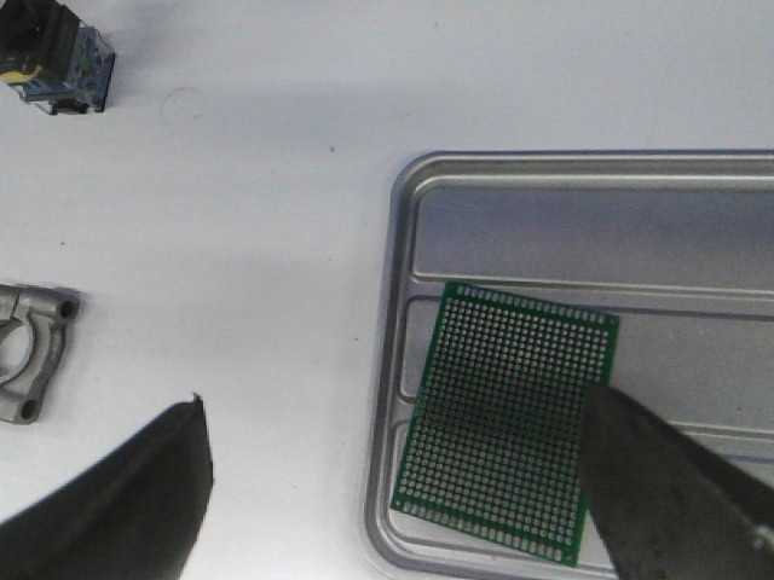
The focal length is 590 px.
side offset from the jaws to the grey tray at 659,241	right 0.093 metres
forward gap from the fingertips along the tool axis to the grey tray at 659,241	0.103 metres
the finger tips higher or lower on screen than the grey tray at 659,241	lower
